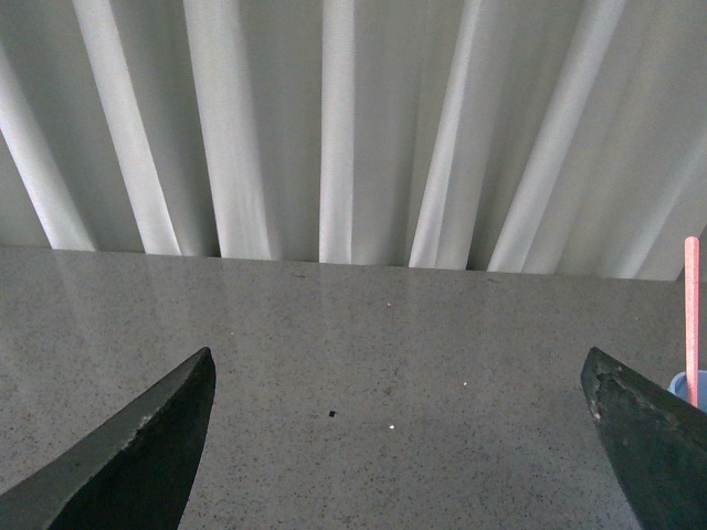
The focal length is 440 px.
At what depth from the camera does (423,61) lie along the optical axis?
0.536 meters

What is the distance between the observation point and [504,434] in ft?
1.368

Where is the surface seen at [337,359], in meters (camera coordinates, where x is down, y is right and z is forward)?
(0.099, -0.017, 0.498)

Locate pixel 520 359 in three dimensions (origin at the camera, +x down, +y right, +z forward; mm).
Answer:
(101, 193, 504)

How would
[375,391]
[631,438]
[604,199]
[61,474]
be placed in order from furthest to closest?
[604,199] → [375,391] → [631,438] → [61,474]

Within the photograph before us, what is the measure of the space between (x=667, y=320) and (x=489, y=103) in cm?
36.6

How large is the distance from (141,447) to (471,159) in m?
0.550

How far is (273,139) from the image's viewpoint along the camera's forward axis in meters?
0.583

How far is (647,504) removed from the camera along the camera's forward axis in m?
0.081

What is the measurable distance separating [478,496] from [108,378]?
0.385 m

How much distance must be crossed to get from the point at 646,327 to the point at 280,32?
1.913ft

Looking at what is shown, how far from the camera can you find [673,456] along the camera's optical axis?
7.5cm

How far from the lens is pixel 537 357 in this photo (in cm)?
50.8

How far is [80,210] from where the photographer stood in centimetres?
66.1

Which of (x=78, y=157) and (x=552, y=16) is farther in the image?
(x=78, y=157)

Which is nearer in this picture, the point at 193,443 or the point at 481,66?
the point at 193,443

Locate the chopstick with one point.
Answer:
(693, 315)

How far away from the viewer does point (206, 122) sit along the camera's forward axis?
21.90 inches
